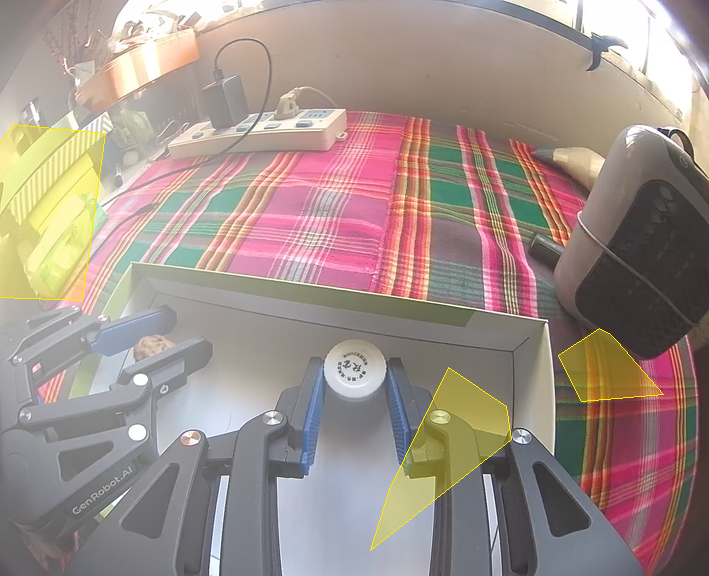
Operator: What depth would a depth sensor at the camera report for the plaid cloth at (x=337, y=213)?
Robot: Approximately 19.5 centimeters
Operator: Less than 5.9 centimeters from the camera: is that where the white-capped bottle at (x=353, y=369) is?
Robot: Nope
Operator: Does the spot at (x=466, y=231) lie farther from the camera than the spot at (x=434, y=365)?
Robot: Yep
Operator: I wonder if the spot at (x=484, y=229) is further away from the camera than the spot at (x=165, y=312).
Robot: Yep
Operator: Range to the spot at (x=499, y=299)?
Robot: Approximately 15.0 centimeters
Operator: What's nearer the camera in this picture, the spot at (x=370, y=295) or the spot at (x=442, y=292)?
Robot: The spot at (x=370, y=295)
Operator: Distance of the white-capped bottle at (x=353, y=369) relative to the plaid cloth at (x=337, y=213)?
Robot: Approximately 12.5 centimeters
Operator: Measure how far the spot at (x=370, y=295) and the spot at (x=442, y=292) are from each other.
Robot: Approximately 6.1 centimeters
